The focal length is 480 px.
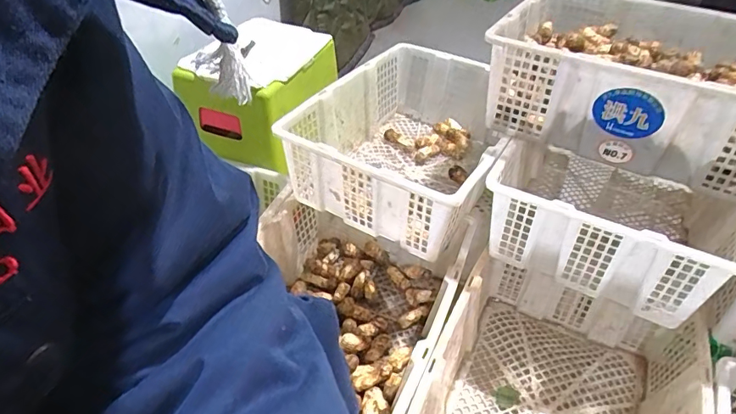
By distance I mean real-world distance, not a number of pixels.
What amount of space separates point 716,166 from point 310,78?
0.763 m

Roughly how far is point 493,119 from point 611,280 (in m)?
0.323

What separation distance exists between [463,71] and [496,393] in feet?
2.289

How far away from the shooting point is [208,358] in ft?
0.790

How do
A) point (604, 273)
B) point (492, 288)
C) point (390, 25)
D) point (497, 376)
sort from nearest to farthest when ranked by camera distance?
point (604, 273) → point (497, 376) → point (492, 288) → point (390, 25)

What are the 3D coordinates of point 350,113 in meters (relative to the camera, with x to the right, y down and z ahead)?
(-0.038, -0.203, 1.028)

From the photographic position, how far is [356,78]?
1021mm

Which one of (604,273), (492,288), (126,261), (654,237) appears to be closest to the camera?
(126,261)

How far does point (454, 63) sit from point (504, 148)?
0.401 metres

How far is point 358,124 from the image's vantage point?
106.1 centimetres

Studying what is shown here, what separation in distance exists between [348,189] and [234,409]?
1.926ft

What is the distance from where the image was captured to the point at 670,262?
25.13 inches

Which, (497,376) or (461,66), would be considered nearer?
(497,376)

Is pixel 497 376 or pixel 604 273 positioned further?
pixel 497 376

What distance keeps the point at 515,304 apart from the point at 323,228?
0.441 meters

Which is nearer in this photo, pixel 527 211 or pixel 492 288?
pixel 527 211

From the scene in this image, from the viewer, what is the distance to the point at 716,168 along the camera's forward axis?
26.24 inches

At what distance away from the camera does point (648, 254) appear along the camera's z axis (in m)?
0.653

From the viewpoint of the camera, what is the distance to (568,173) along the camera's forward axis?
101.9 cm

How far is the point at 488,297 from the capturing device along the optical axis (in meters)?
0.962

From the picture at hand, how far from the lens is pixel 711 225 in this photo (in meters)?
0.774

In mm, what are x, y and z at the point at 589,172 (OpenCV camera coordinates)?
(467, -72, 1001)

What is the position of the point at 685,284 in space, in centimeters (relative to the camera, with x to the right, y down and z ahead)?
(43.4, 10.6, 65.0)
